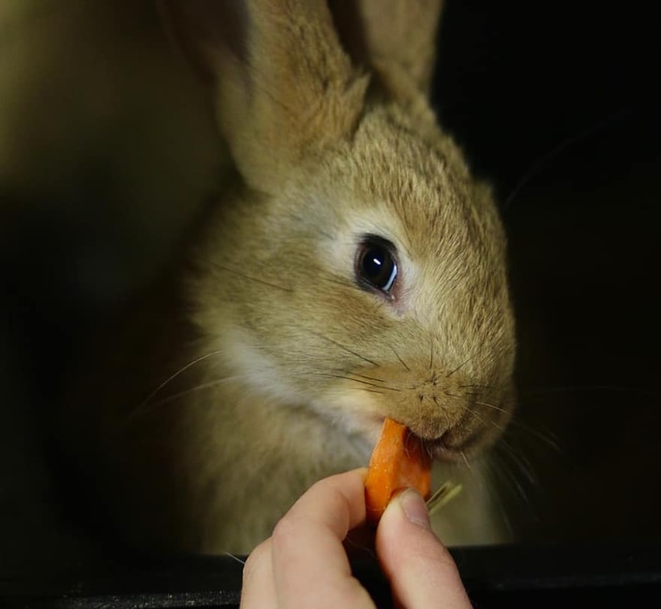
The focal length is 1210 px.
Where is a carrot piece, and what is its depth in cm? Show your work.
Location: (396, 468)
Endpoints: (373, 524), (409, 432)
Span in pixels = sqrt((409 - 373)^2 + (524 - 432)^2) = 99 px
Physical span ≈ 2.7 cm
Depth = focal length * physical span / span in pixels = 1210 * 2.7 / 99 = 33.0 cm
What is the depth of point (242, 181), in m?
0.396
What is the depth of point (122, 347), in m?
0.404
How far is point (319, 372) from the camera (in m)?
0.354
